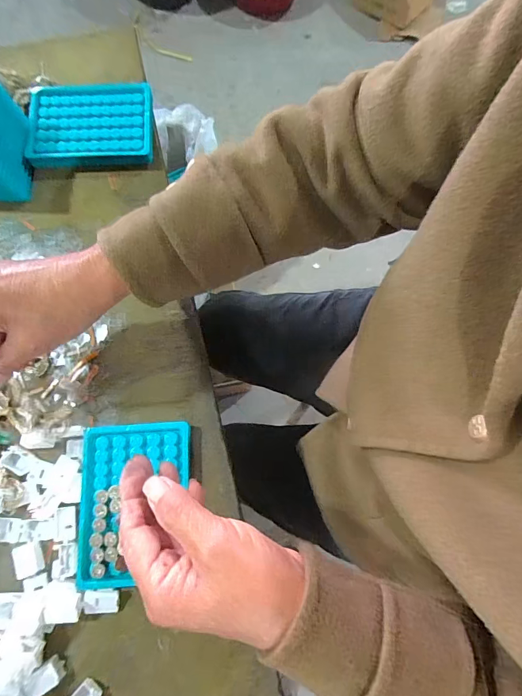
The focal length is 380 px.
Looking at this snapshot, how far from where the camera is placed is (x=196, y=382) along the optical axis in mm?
373

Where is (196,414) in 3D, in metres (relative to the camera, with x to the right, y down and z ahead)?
(-0.061, 0.063, 0.364)

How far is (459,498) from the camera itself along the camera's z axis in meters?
0.214

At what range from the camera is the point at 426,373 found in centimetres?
24.0

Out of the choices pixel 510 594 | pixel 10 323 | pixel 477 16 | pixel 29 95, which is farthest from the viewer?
pixel 29 95

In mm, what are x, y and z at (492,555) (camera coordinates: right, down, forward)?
(115, 103, 187)

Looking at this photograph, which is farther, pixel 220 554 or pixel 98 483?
pixel 98 483

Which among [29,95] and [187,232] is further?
[29,95]

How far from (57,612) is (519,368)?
37.0cm

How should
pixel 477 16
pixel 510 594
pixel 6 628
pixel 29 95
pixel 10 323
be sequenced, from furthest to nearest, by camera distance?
pixel 29 95 → pixel 6 628 → pixel 10 323 → pixel 477 16 → pixel 510 594

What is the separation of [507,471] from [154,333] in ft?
1.021

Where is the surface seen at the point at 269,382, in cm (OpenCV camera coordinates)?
(1.1, 4.6, 50.8)

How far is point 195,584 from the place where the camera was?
20.2 centimetres

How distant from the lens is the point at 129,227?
26.9cm

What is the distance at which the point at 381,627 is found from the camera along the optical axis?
0.204 meters

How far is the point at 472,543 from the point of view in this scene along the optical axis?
0.195 metres

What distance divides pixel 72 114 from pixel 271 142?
287 millimetres

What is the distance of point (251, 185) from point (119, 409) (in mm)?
235

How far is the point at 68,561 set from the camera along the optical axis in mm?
322

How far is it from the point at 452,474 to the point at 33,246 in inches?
16.94

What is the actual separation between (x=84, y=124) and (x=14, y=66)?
0.138 meters

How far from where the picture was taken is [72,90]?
1.410 ft
